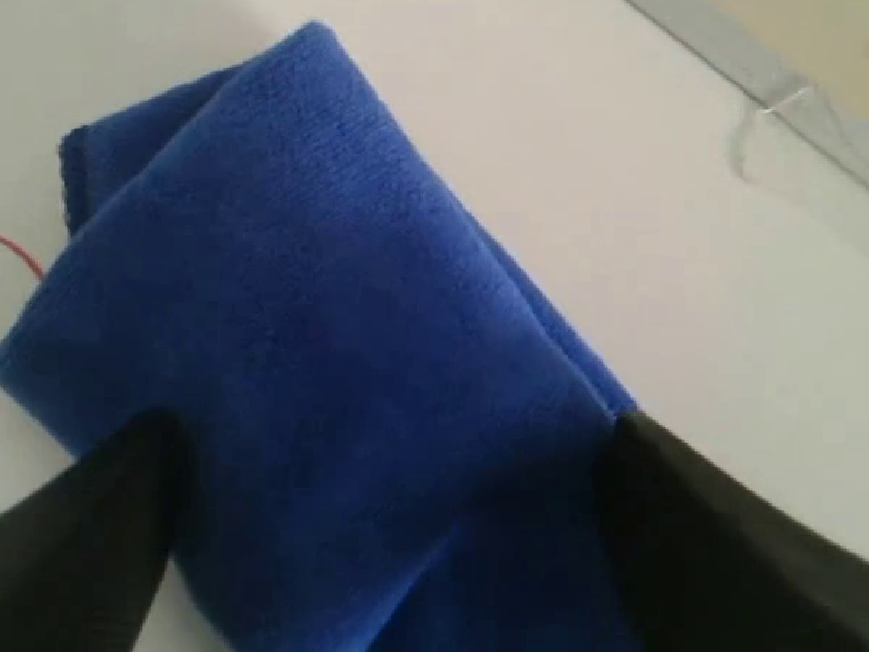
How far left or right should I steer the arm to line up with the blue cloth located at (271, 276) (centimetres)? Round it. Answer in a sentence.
The lateral move that lines the hand up with the blue cloth is 2 cm to the left.

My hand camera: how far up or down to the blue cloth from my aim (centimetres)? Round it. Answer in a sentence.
To line the gripper up with the blue cloth in its own frame, it must move 3 cm up.

